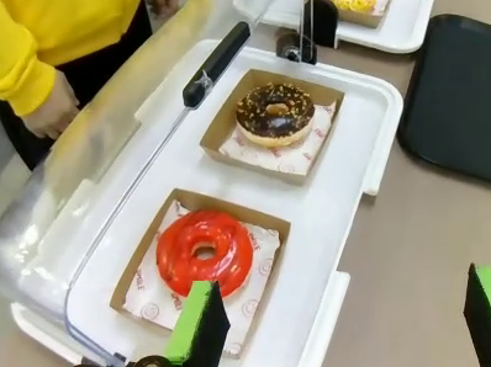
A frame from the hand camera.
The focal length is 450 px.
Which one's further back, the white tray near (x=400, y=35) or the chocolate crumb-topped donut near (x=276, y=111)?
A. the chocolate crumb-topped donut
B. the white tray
B

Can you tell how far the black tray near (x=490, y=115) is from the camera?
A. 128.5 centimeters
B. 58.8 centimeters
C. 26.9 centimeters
B

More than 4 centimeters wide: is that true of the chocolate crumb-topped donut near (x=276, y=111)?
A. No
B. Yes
B

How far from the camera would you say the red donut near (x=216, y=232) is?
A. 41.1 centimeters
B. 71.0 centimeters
A

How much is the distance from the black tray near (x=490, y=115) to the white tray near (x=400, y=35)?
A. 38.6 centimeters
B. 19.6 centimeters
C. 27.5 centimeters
B

